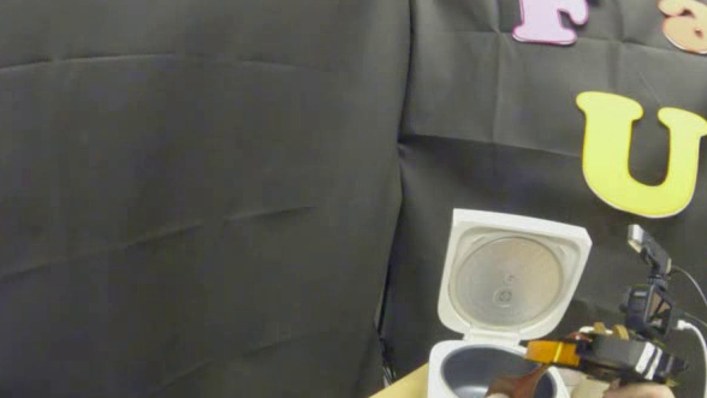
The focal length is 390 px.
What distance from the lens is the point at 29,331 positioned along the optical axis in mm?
517

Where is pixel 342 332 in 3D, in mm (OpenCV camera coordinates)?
(-33, 481, 1153)

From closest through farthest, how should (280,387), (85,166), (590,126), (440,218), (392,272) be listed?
1. (85,166)
2. (590,126)
3. (280,387)
4. (440,218)
5. (392,272)

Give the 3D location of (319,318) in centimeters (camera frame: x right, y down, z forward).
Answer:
(-10.0, 39.8, 108.0)

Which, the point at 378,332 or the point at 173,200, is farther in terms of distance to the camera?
the point at 378,332

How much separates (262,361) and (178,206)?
54.6 cm

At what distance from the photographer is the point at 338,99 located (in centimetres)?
104.2

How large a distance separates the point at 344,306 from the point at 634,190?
93.8 cm

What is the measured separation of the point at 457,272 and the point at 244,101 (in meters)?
0.623

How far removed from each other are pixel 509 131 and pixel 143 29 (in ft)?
3.164

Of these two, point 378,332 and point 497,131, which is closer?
point 497,131

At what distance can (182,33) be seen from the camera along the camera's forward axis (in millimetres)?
708

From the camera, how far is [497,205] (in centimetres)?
107.0

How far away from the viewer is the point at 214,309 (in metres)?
0.835

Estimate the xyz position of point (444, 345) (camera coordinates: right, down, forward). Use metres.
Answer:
(0.181, 0.313, 0.674)

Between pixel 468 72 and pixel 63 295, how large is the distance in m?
1.257

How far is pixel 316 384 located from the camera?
110.5cm

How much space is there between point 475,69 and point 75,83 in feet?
3.459

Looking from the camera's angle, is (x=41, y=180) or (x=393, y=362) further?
(x=393, y=362)

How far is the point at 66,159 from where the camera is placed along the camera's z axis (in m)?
0.577

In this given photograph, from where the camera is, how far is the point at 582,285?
90.0 cm

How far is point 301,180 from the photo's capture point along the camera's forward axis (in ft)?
3.240

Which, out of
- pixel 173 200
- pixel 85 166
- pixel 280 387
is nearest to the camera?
pixel 85 166
